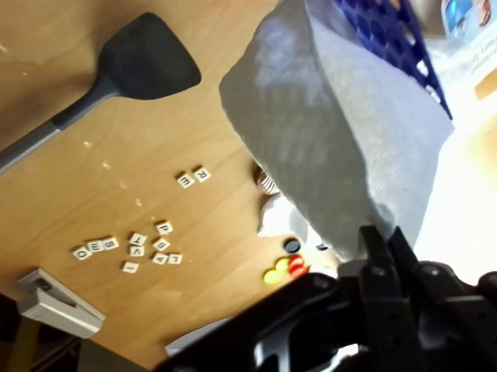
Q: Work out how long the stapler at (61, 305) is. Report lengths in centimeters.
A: Somewhere around 14.0 cm.
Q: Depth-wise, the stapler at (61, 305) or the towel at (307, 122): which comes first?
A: That would be the towel.
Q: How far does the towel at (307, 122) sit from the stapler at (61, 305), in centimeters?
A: About 61.2 cm apart.
